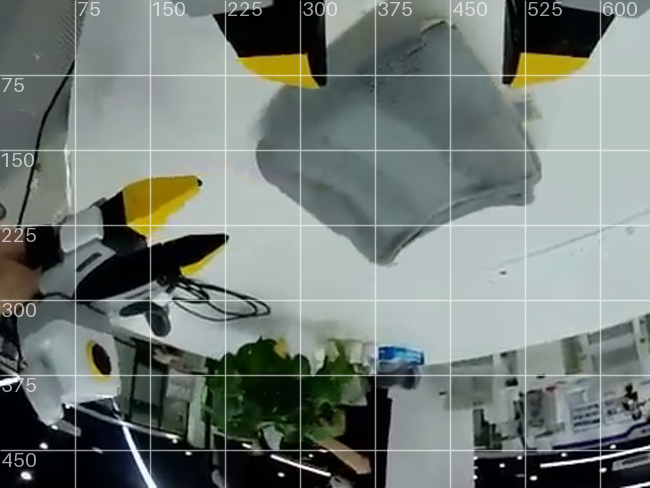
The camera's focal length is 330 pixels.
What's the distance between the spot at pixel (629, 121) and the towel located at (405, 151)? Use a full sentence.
The vector from the spot at pixel (629, 121) to the towel located at (405, 151) has a length of 8.0 in.
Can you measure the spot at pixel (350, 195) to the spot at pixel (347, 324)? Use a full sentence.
The spot at pixel (350, 195) and the spot at pixel (347, 324) are 20.4 in apart.
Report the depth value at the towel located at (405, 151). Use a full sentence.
Looking through the camera, the towel located at (405, 151) is about 8.7 in away.
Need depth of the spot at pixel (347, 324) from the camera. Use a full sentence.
The camera sees the spot at pixel (347, 324) at a depth of 28.9 in.
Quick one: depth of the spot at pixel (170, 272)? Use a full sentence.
Relative to the camera, the spot at pixel (170, 272) sits at a depth of 9.7 in.
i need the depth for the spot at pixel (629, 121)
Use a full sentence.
Looking through the camera, the spot at pixel (629, 121) is about 6.9 in away.
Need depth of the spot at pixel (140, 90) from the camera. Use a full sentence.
The range from the camera to the spot at pixel (140, 90) is 9.7 in.
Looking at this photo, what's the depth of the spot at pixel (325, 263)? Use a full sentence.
The camera is separated from the spot at pixel (325, 263) by 18.8 in.
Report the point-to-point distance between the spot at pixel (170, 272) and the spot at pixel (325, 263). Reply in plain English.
Straight-line distance, the spot at pixel (170, 272) to the spot at pixel (325, 263): 10.4 in.
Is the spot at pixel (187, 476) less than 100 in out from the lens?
No.
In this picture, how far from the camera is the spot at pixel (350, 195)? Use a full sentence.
The depth of the spot at pixel (350, 195) is 10.4 in.
